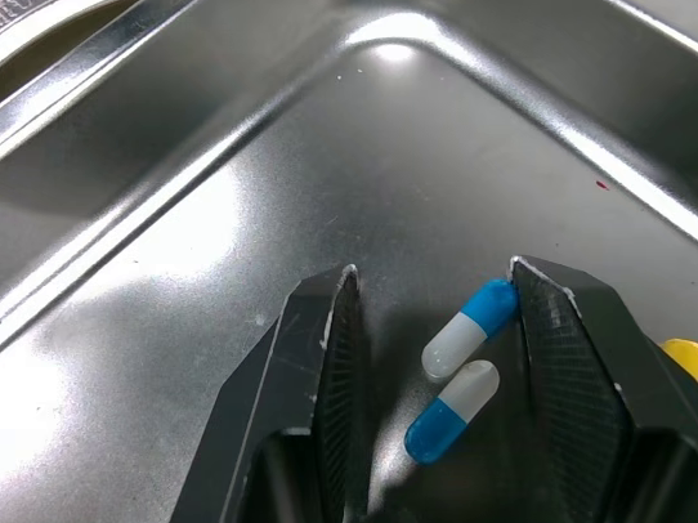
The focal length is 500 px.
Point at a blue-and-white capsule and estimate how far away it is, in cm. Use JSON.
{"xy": [435, 429], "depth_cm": 9.2}
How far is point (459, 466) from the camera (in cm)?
9.2
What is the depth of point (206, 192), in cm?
11.8
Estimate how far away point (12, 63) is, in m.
0.13
